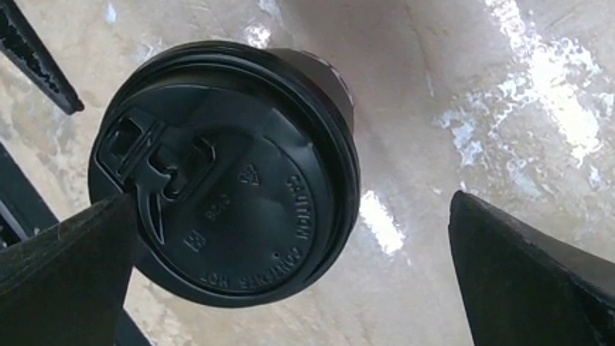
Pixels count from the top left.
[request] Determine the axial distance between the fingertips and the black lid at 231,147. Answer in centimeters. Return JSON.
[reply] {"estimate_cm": 2.1}
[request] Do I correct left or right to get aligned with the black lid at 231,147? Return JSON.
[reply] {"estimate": "left"}
